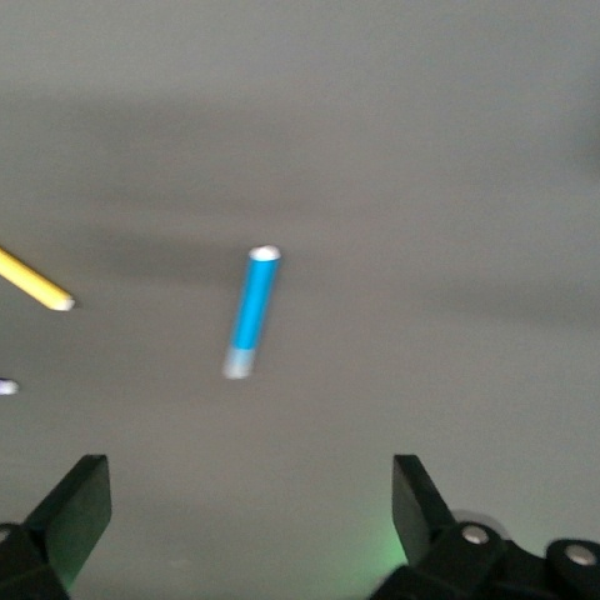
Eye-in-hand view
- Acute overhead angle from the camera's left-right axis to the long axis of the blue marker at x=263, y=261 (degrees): 75 degrees
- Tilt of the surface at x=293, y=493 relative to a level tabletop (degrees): 0 degrees
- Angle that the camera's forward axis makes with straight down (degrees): 34 degrees
